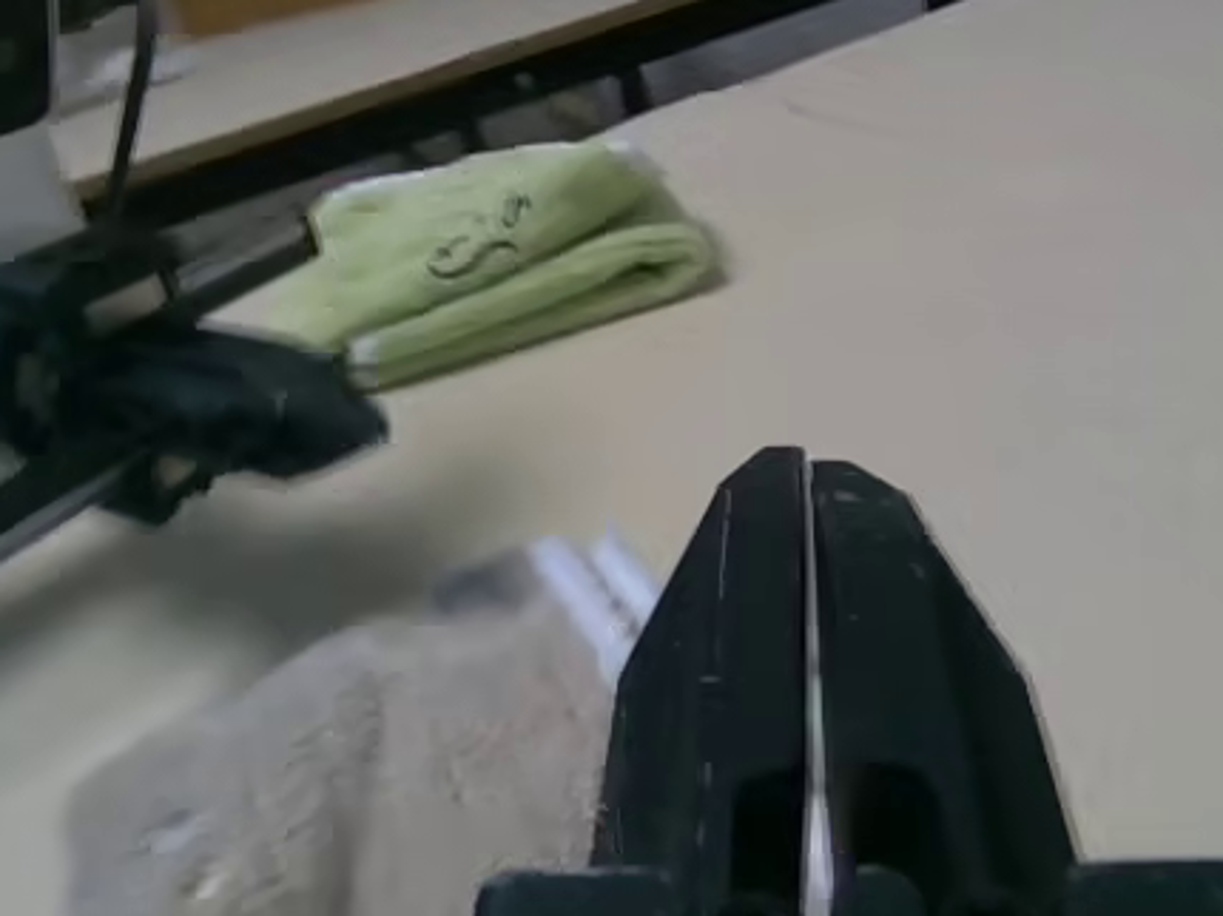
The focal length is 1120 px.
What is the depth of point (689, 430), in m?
0.359
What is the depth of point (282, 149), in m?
1.035
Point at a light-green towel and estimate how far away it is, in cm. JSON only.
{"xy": [499, 254], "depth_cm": 44.5}
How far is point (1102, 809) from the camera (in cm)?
20.3
